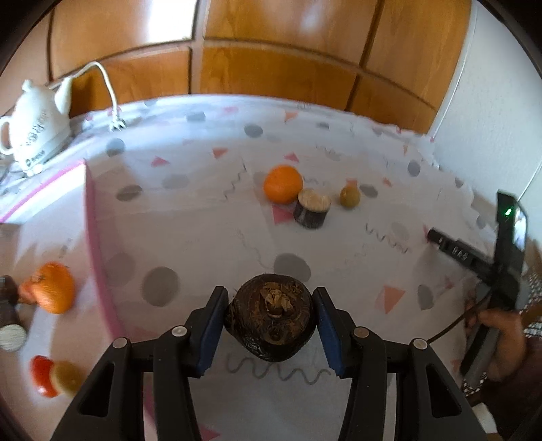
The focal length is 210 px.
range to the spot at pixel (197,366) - 5.9 cm
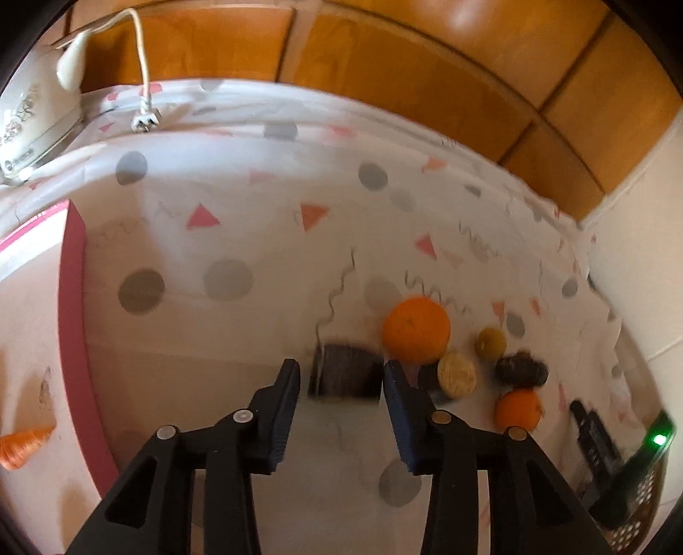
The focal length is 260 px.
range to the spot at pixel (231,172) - 18.0 cm
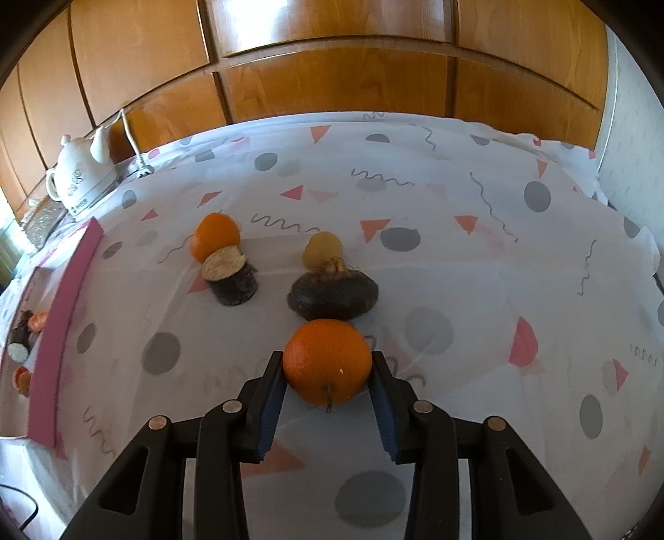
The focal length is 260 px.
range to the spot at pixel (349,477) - 8.9 cm
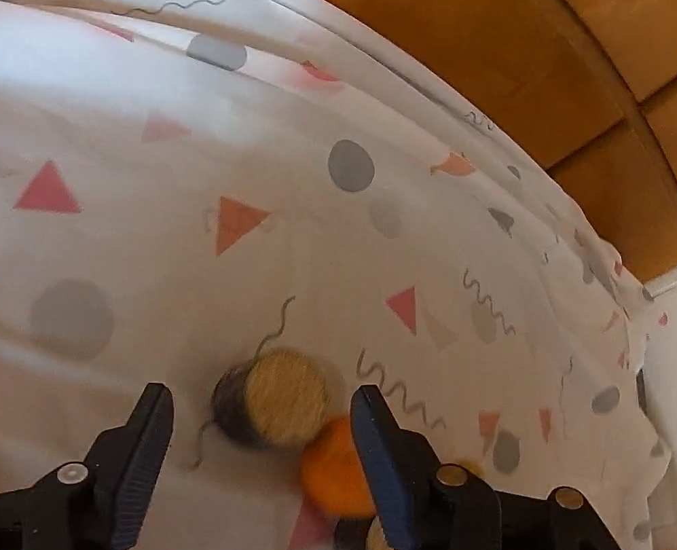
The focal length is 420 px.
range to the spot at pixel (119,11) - 18.1 cm
